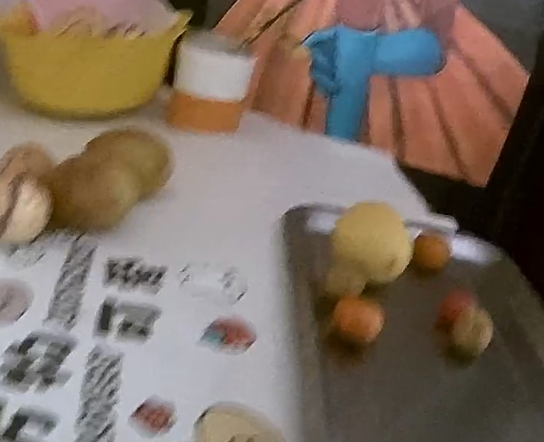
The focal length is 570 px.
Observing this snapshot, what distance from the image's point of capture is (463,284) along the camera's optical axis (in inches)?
17.18

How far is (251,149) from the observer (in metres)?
0.592

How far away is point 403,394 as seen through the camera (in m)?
0.296

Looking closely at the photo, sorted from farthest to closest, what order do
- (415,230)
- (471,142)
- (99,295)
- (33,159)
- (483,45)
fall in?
(471,142), (483,45), (415,230), (33,159), (99,295)

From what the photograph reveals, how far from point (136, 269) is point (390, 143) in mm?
755

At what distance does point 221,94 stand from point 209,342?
342 mm

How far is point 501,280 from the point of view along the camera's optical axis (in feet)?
1.465

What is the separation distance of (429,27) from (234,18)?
1.088 ft

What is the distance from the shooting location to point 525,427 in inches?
11.58

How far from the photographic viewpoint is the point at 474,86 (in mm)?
973

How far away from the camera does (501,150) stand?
1036 millimetres

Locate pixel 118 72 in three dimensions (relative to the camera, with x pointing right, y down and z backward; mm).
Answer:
(-142, -148, -520)

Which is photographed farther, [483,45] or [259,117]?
[483,45]

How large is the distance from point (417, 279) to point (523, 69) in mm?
736

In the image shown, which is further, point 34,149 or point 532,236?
point 532,236

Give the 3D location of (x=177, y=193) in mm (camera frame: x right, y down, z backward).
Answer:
(-75, -23, -452)

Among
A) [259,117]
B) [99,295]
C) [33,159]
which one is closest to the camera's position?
[99,295]

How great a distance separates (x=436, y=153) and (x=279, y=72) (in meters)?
0.329

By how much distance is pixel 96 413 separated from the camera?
8.90 inches

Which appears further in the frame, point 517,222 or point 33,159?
point 517,222

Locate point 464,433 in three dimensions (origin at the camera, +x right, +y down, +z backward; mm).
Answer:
(109, 110, -280)

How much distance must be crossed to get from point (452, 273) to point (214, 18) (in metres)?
0.614

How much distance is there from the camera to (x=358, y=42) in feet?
3.014
